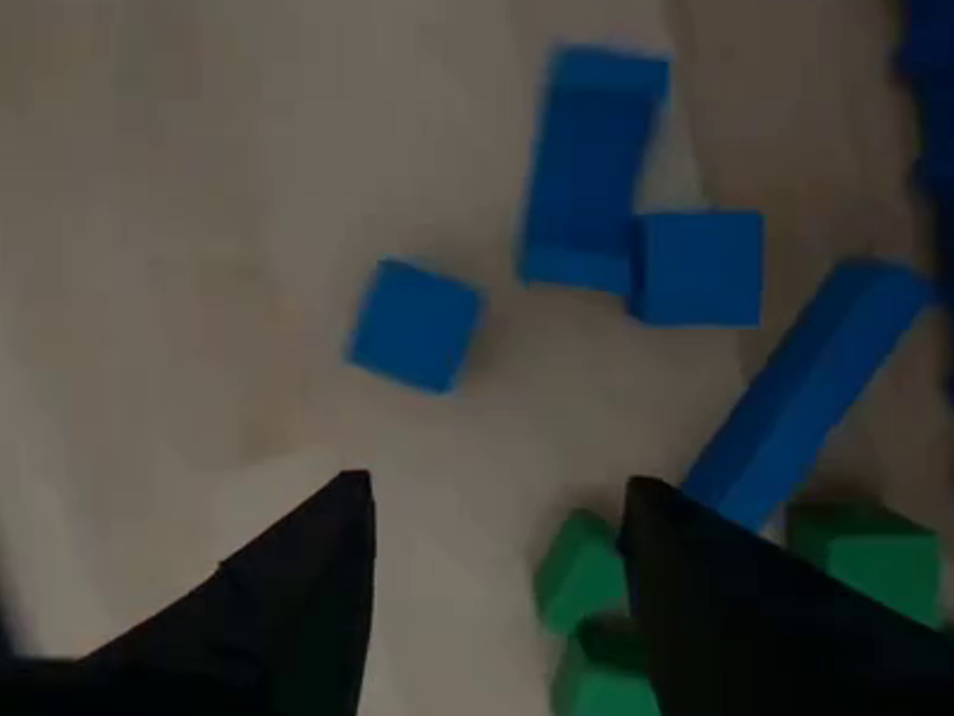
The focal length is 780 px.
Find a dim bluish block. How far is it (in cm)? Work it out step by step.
Pixel: (697, 256)
Edges: (636, 265), (763, 269)
Size in pixels = √((763 − 636)² + (269 − 265)²) = 127 px
True size ≈ 3.2 cm
Depth = focal length × true size / size in pixels = 780 × 3.2 / 127 = 19.7 cm
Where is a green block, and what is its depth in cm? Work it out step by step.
Pixel: (583, 571)
Edges: (563, 523), (588, 617)
Size in pixels = √((588 − 563)² + (617 − 523)²) = 97 px
True size ≈ 2.9 cm
Depth = focal length × true size / size in pixels = 780 × 2.9 / 97 = 23.3 cm
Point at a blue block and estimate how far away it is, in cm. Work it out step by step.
Pixel: (423, 306)
Edges: (397, 381), (433, 272)
Size in pixels = √((433 − 397)² + (381 − 272)²) = 115 px
True size ≈ 3.0 cm
Depth = focal length × true size / size in pixels = 780 × 3.0 / 115 = 20.3 cm
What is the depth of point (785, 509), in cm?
23.2
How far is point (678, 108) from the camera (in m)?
0.220
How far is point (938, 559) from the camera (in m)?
0.207
